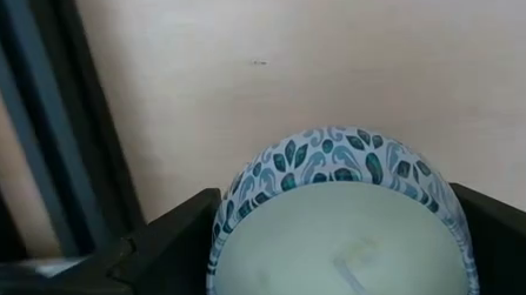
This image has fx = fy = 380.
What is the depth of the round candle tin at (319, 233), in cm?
8.0
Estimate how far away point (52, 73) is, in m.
0.12
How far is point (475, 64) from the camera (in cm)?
11.8
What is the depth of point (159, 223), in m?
0.08
